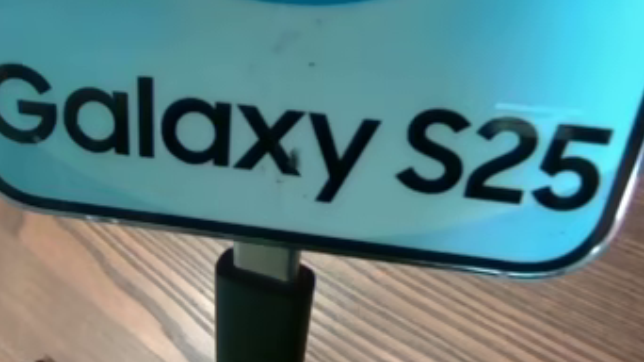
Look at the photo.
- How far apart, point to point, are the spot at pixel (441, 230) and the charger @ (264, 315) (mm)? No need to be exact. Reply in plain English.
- approx 28 mm
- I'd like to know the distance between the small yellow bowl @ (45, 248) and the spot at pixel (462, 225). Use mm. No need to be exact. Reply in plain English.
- I'd need a view that shows the small yellow bowl, and this one doesn't.
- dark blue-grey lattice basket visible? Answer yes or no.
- No.
